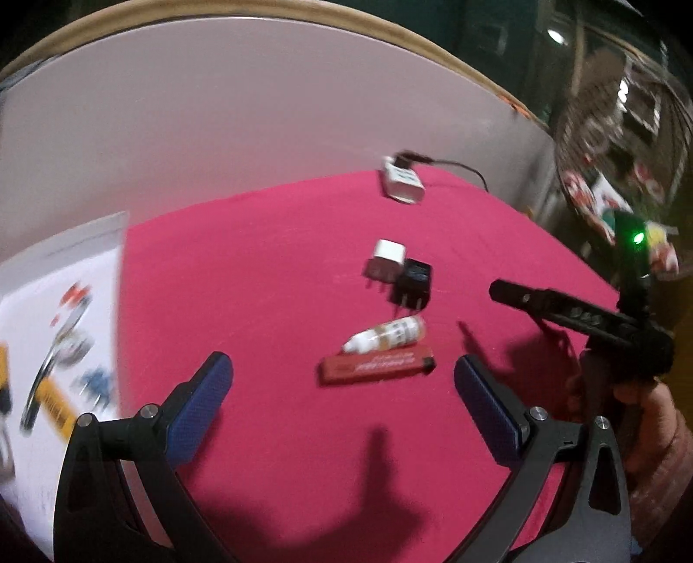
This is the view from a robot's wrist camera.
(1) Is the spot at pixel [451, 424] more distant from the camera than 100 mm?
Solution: yes
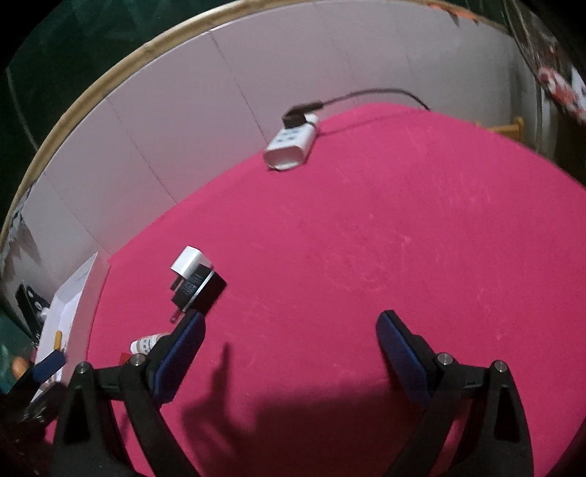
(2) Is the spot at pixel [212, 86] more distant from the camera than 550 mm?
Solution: no
